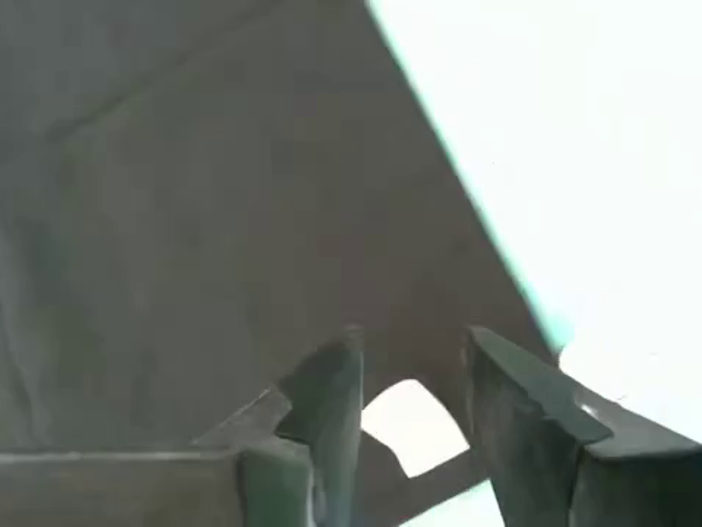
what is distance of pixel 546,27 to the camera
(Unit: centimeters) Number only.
18.9
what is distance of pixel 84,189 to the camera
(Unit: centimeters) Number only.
22.9
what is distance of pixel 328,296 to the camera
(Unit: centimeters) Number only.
19.7
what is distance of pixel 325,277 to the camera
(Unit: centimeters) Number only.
19.8
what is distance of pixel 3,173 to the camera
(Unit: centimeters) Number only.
24.0
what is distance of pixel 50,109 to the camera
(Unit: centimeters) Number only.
23.8
